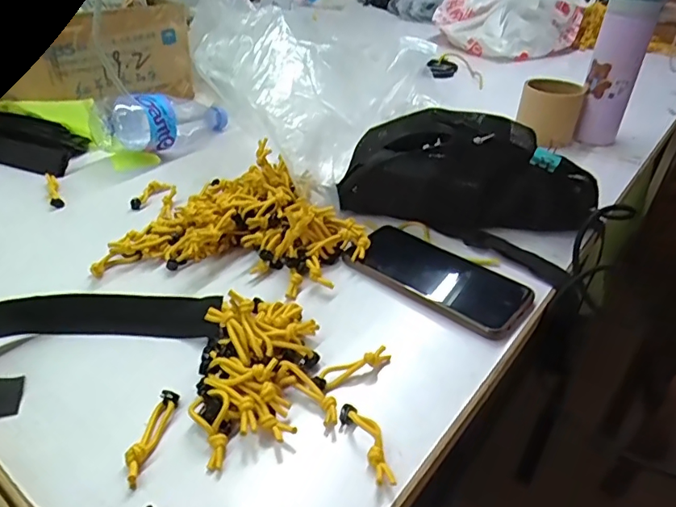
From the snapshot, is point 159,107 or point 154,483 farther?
point 159,107

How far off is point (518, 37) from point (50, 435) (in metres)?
1.157

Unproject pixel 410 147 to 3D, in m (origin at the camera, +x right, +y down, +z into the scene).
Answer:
(0.077, -0.113, 0.538)

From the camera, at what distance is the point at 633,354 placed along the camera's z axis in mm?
1028

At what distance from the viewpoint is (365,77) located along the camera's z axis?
768 millimetres

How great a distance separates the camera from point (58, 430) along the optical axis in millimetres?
319

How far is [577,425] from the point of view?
113.1 centimetres

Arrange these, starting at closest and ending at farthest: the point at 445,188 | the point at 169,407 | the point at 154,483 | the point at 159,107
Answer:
the point at 154,483, the point at 169,407, the point at 445,188, the point at 159,107

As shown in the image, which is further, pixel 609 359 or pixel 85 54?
pixel 609 359

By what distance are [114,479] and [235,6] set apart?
779 mm

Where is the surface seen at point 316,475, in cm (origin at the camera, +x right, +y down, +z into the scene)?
(-1.3, 13.4, 30.5)

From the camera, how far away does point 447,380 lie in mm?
372

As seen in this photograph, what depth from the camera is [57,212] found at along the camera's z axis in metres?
0.532

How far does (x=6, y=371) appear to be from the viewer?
1.149 feet

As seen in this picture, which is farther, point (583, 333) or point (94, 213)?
point (583, 333)

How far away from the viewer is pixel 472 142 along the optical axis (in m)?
0.495

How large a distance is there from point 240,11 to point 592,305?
0.849 m

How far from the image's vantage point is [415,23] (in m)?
1.425

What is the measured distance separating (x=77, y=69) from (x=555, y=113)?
26.25 inches

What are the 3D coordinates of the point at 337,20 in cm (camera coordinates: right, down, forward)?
(-0.1, -67.4, 146.4)

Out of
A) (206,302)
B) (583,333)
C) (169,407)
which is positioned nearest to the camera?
(169,407)

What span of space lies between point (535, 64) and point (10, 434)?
1194 millimetres

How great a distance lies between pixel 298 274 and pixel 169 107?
32.4 centimetres
